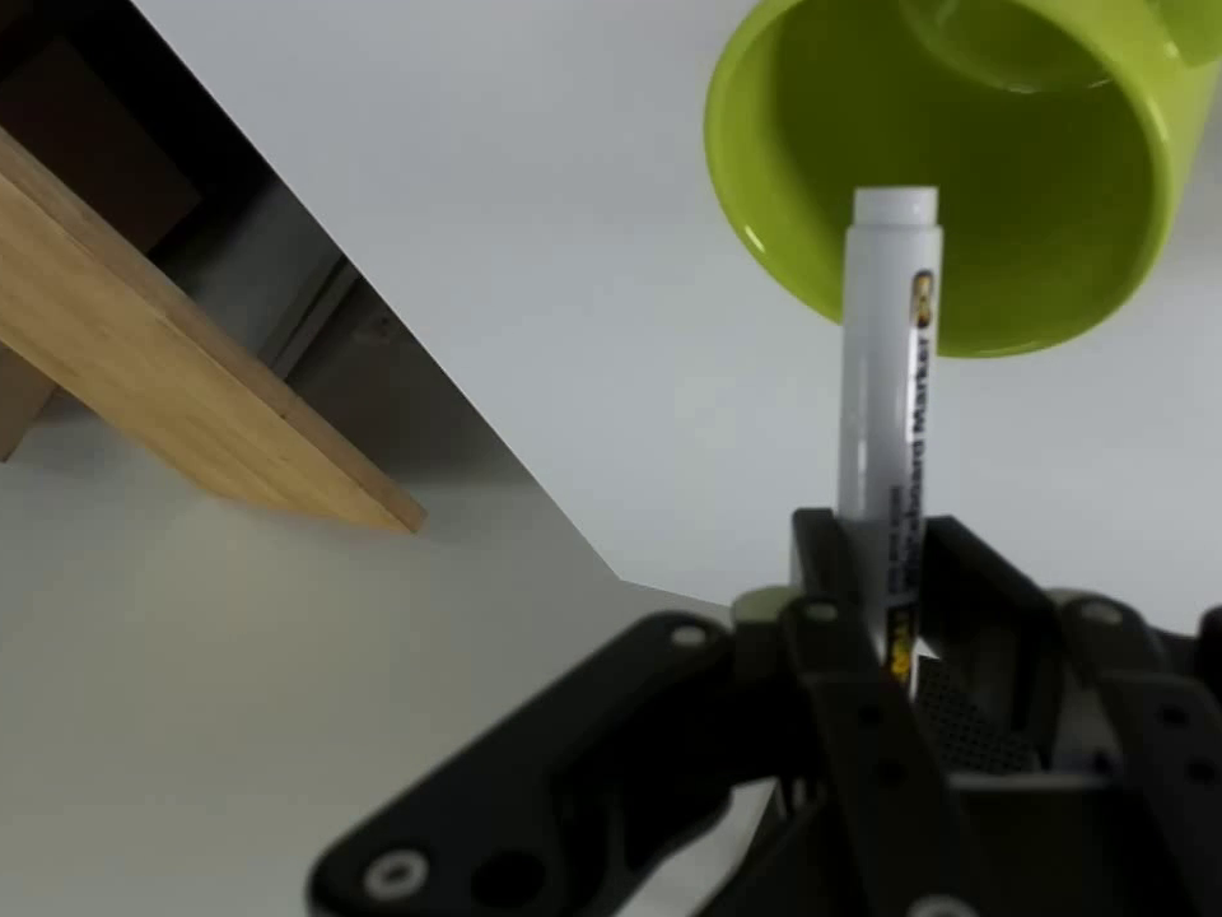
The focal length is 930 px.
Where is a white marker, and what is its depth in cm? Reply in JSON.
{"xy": [887, 331], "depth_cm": 14.9}
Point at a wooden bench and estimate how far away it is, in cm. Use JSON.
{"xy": [157, 331], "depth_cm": 88.7}
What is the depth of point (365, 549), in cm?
117.7
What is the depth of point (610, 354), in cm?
44.9
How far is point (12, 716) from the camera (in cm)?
118.5
